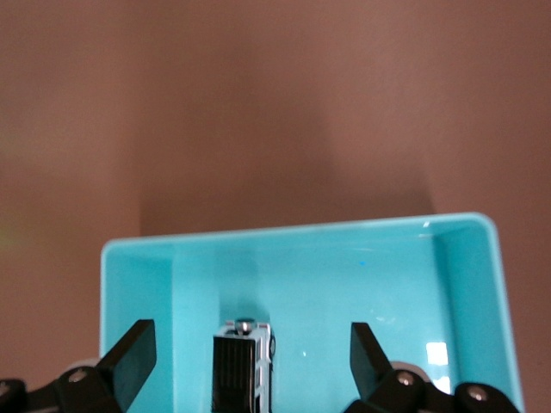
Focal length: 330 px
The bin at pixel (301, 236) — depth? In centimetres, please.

28.8

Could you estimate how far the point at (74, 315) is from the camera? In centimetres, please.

43.1

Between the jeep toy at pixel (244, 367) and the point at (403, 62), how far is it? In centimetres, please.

35.4

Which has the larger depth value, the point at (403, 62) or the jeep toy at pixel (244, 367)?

point at (403, 62)

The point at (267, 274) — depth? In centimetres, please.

37.1

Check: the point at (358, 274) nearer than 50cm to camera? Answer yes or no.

yes

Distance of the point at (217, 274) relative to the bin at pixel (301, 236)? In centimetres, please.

14.1

